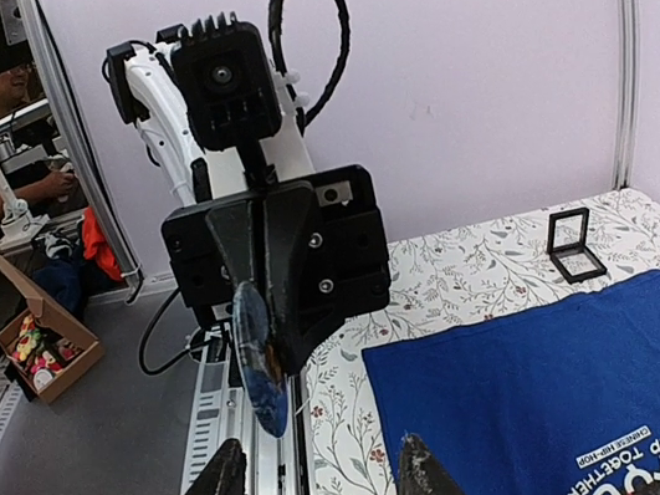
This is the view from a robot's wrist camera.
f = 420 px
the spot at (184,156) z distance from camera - 34 cm.
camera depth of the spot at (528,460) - 35 cm.
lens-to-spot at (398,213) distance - 77 cm.
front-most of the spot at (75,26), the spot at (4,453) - The spot at (4,453).
